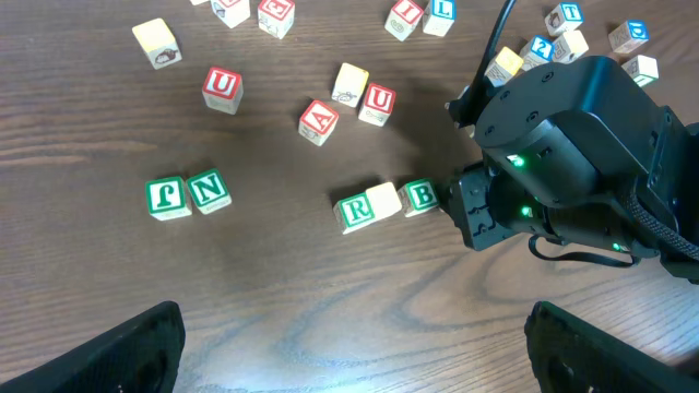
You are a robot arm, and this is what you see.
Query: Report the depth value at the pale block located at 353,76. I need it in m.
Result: 0.376 metres
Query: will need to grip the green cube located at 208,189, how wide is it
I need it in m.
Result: 0.031 metres
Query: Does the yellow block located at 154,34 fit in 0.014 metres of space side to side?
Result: no
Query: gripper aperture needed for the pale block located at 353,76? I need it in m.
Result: 0.030 metres
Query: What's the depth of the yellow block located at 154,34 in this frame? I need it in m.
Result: 0.342 metres
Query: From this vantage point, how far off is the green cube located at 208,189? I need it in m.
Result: 0.316 metres
